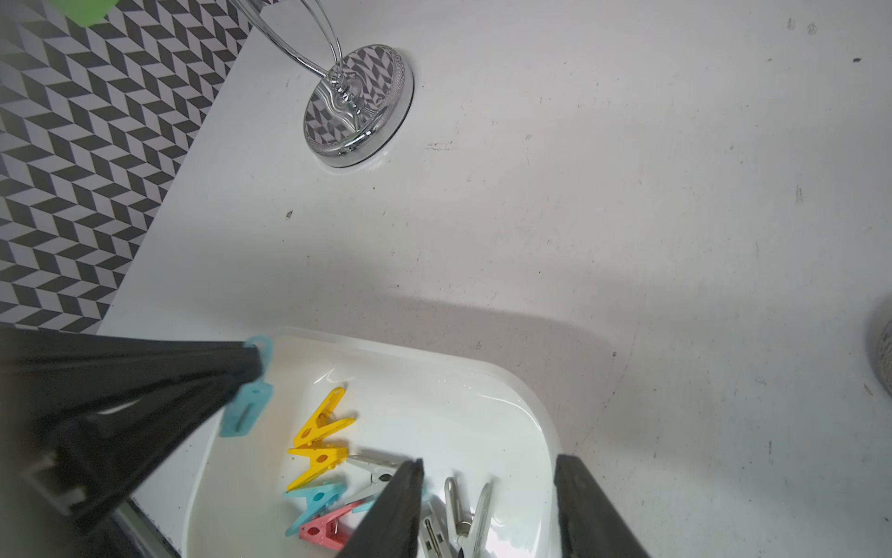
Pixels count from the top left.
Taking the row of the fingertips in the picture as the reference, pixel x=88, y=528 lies below it.
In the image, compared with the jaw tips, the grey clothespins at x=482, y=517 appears lower.
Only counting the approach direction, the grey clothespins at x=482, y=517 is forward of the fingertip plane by 5 cm.
